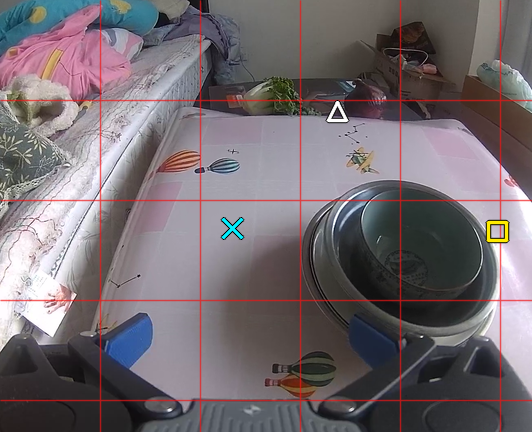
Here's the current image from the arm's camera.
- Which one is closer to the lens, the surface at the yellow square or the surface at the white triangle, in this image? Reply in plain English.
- The surface at the yellow square, it seems.
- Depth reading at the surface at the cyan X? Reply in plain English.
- Looks like 0.341 m.
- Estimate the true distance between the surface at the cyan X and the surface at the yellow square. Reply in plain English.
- ~0.359 m
